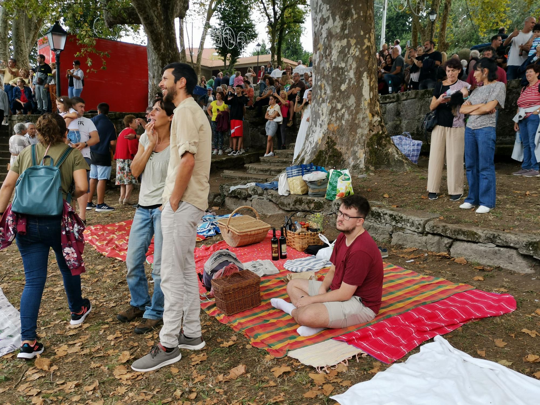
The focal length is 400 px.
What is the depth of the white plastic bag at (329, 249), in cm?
546.5
